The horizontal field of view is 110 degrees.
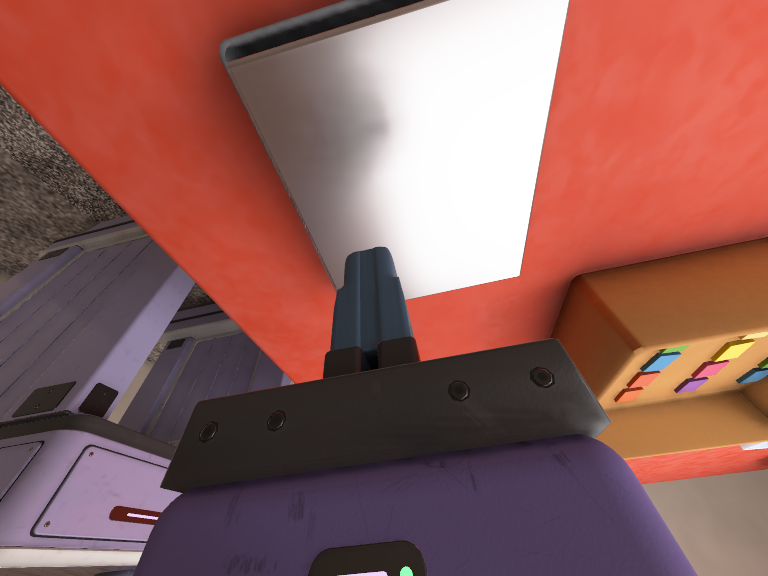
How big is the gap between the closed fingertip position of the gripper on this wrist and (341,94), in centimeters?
11.9

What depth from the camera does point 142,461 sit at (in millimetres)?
423

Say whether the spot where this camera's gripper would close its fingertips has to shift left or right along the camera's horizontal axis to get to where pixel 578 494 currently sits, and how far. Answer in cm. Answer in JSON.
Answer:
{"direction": "right", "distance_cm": 3.5}

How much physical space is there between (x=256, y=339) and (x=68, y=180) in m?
1.09

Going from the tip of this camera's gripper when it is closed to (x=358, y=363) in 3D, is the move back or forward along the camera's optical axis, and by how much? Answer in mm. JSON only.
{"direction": "back", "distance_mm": 55}

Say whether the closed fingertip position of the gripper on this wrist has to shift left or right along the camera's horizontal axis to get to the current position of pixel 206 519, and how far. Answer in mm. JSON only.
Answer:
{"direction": "left", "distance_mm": 31}

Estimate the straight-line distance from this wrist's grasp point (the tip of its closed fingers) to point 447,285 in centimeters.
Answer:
16.6

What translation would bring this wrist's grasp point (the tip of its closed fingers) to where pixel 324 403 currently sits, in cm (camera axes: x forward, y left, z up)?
(-6.7, 1.1, -3.2)

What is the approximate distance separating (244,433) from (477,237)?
228mm

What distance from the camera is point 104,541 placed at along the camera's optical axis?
0.36 m

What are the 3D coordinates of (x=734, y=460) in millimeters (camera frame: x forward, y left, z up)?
(1371, -1784, -878)

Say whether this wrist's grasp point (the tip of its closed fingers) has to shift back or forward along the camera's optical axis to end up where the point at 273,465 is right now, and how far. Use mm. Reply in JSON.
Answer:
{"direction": "back", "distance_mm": 74}

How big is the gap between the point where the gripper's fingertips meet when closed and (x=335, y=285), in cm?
14.5

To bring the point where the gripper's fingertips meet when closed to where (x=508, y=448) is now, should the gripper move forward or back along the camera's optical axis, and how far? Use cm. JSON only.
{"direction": "back", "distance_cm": 8.0}

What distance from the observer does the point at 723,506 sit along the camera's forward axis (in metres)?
2.08

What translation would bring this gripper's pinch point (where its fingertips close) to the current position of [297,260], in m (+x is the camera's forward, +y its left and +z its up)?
(0.186, 0.098, 0.028)

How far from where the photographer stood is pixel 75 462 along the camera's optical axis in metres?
0.35

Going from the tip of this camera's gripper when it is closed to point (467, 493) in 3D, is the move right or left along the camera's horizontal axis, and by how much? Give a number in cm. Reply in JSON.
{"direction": "right", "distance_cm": 1.8}

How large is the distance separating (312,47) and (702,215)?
1.454ft

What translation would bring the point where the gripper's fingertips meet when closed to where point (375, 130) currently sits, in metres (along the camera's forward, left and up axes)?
(0.046, 0.002, 0.099)
